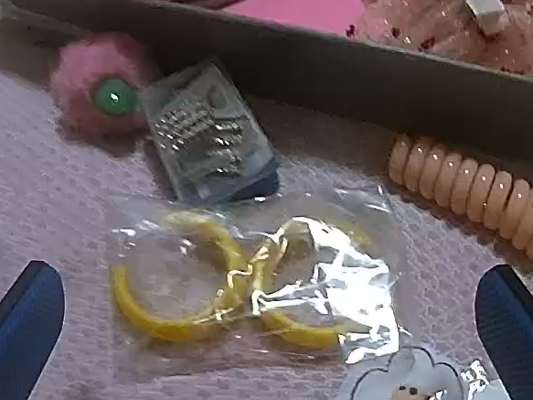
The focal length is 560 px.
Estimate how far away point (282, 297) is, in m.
0.144
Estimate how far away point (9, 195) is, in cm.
17.8
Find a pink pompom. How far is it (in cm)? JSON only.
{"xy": [99, 75], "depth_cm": 18.0}
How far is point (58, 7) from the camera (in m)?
0.196
